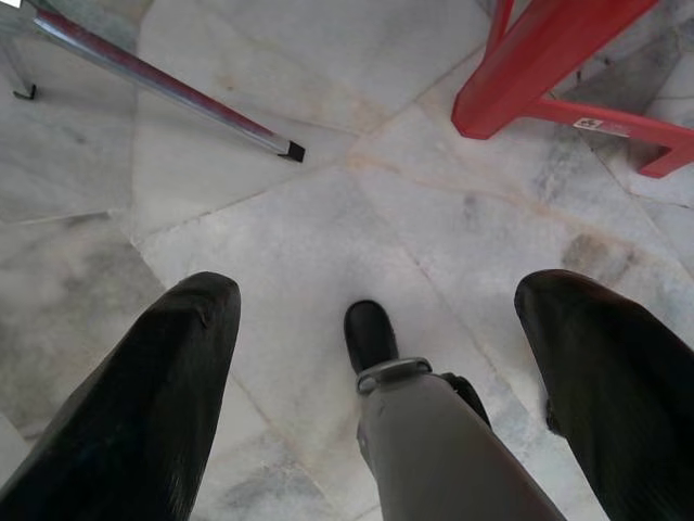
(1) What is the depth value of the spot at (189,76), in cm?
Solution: 65.4 centimetres
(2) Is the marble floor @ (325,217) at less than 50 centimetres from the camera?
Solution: nope
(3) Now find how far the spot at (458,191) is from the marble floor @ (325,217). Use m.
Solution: 0.200 metres
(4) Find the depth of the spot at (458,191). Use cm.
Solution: 65.6 centimetres
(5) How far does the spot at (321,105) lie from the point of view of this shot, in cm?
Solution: 65.5 centimetres
